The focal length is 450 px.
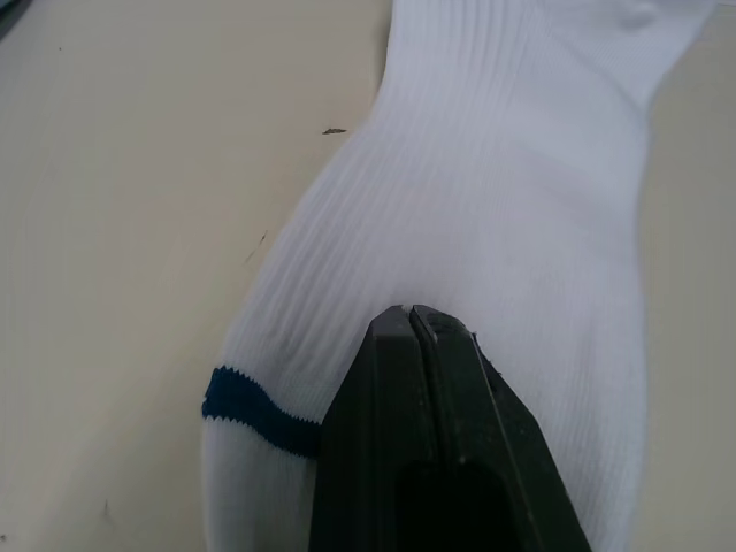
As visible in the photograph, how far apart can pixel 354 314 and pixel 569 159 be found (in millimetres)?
73

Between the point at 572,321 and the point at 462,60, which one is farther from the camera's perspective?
the point at 462,60

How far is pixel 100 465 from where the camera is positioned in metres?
0.094

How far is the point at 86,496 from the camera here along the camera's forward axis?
3.60 inches

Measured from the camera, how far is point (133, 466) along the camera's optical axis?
91 millimetres

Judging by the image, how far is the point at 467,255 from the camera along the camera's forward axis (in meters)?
0.102

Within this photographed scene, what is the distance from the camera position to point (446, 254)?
10.1 centimetres

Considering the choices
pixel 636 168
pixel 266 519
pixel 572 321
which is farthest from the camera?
pixel 636 168

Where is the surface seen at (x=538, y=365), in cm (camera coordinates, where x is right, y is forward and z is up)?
(3.4, 9.2, -1.8)

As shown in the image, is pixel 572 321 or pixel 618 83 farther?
pixel 618 83

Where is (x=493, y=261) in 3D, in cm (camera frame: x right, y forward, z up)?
(2.8, 10.2, 0.3)

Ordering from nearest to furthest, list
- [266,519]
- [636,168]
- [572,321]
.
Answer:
[266,519]
[572,321]
[636,168]

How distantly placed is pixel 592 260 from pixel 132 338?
0.357ft

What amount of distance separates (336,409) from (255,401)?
1.8cm

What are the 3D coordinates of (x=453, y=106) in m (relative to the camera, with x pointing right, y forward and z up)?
(0.023, 0.123, 0.046)

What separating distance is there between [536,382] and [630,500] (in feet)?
0.082

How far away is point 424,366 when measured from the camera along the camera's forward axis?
68 millimetres

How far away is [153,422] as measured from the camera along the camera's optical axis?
9.3 cm

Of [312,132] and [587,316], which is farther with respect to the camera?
[312,132]

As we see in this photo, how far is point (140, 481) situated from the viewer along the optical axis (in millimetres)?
89

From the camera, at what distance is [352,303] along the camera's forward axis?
0.092 metres

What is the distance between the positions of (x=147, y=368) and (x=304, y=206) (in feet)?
0.165

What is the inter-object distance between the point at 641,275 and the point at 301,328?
81 millimetres
